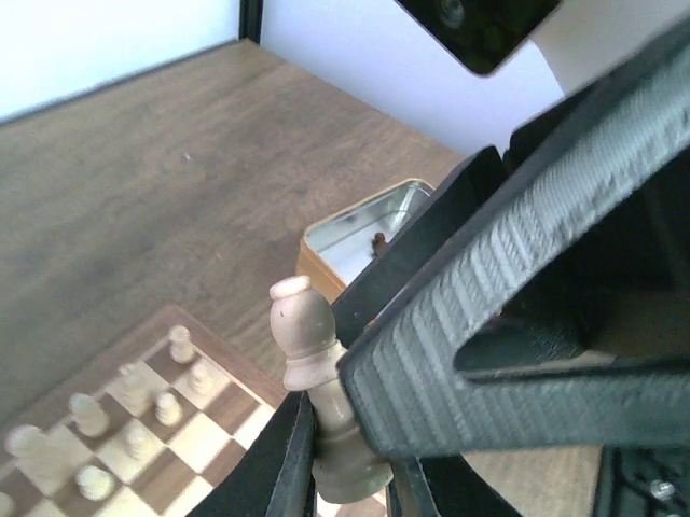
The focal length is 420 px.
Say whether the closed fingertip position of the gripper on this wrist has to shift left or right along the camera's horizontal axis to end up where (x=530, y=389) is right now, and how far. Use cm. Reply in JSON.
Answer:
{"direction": "right", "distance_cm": 2.5}

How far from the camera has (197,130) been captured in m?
0.543

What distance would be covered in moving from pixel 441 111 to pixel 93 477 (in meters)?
0.648

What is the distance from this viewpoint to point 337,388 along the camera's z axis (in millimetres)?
79

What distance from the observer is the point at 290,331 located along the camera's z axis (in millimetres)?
78

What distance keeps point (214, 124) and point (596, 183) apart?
573 millimetres

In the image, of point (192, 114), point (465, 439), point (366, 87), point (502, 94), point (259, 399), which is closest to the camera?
point (465, 439)

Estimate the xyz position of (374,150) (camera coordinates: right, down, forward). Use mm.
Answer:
(36, -160, 604)

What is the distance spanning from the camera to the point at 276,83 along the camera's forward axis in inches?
26.05

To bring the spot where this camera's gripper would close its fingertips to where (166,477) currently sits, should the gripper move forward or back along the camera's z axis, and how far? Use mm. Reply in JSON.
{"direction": "forward", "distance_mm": 176}

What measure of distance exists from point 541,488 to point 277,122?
1.734ft

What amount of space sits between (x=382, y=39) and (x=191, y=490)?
66.0 cm

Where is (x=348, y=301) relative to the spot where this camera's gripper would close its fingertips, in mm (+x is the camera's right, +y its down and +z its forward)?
(-1, -25, 14)

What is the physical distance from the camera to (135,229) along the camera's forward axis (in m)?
0.422

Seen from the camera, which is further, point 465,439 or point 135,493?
point 135,493

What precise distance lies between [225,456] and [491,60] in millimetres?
282

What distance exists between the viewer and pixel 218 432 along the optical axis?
296 mm

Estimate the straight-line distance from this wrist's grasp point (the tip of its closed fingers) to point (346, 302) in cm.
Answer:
2.8

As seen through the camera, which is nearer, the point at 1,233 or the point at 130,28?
the point at 1,233

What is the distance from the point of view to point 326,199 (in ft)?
1.689

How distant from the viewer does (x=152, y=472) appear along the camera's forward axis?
0.889 feet

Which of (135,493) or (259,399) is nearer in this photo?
(135,493)

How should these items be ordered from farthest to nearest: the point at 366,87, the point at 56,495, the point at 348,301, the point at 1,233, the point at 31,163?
the point at 366,87 → the point at 31,163 → the point at 1,233 → the point at 56,495 → the point at 348,301

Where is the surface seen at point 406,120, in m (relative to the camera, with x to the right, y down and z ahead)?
(0.099, -0.244, 0.724)

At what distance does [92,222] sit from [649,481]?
1.864 ft

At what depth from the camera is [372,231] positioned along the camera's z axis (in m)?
0.490

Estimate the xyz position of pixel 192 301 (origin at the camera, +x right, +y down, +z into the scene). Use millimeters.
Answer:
(-144, 36, 386)
